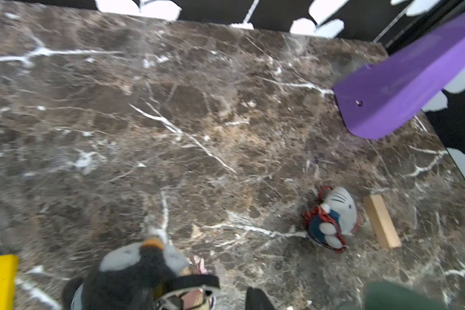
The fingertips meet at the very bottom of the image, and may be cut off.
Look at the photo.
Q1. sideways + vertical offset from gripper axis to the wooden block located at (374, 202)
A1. 27.1cm to the right, 11.2cm down

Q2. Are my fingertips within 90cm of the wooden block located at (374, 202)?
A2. yes

